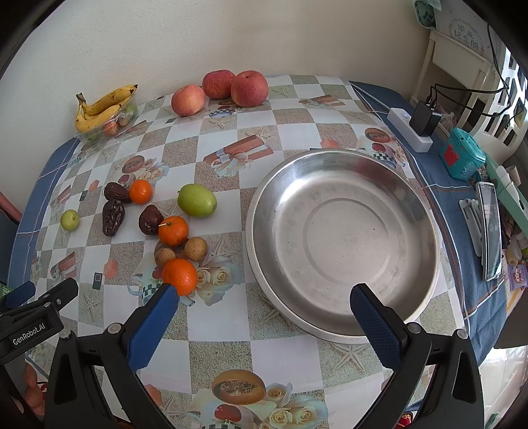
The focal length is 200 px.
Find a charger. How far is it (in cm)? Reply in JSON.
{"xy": [422, 128], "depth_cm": 24.9}
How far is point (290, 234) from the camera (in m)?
0.221
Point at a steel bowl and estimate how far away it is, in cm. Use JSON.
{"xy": [332, 221], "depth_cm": 22.6}
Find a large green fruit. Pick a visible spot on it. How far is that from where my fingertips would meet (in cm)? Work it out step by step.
Where the fingertips would meet: pixel (264, 282), depth ≈ 12.9 cm
Large green fruit: pixel (197, 200), depth ≈ 21.1 cm
Ahead = object depth - fingertip depth = 21.1 - 12.9 = 8.2 cm
Right of the fingertips ≈ -7.3 cm
Down from the fingertips ≈ -6.5 cm
Distance = √(ahead² + right² + down²) = √(8.2² + (-7.3)² + (-6.5)²) = 12.8 cm
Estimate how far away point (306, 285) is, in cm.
19.6
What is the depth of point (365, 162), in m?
0.233
